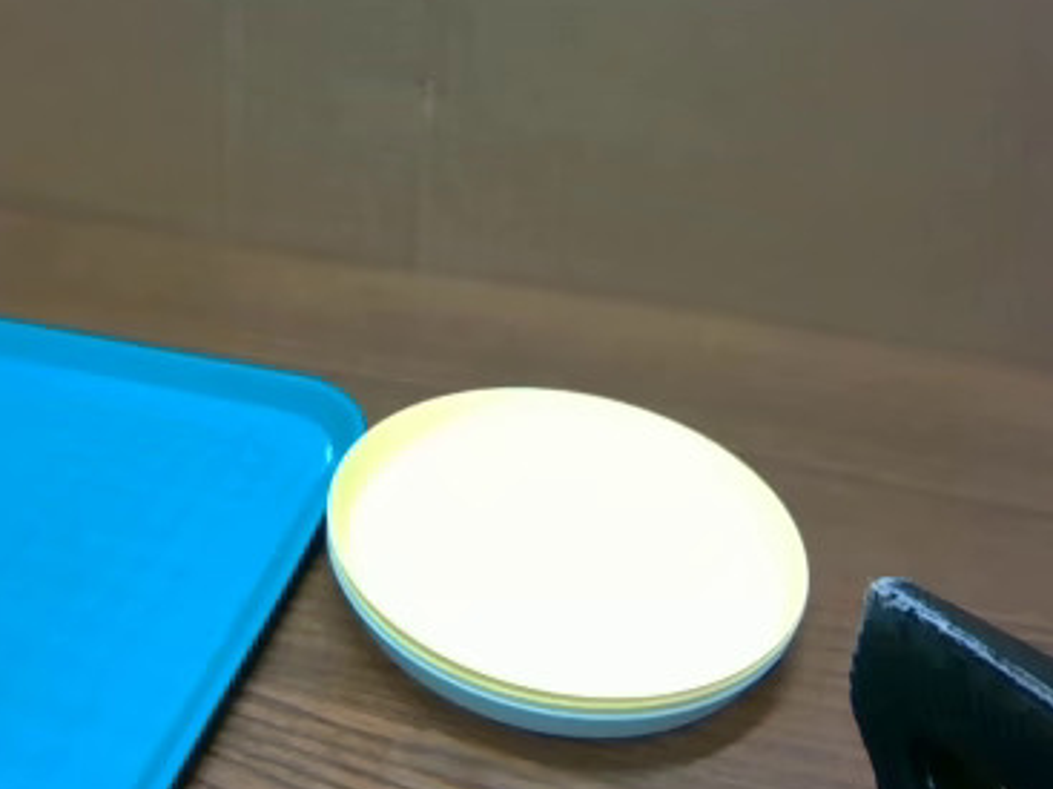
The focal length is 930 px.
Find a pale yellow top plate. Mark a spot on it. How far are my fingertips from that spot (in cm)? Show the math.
Where the fingertips would meet: pixel (402, 628), depth ≈ 9.5 cm
Pale yellow top plate: pixel (563, 537), depth ≈ 38.6 cm
Ahead = object depth - fingertip depth = 38.6 - 9.5 = 29.1 cm
Right of the fingertips ≈ 6.6 cm
Down from the fingertips ≈ 7.0 cm
Total distance = sqrt(ahead^2 + right^2 + down^2) = sqrt(29.1^2 + 6.6^2 + 7.0^2) = 30.6 cm
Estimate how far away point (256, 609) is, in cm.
34.1
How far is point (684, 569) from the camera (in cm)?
36.9
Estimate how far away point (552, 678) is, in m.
0.32
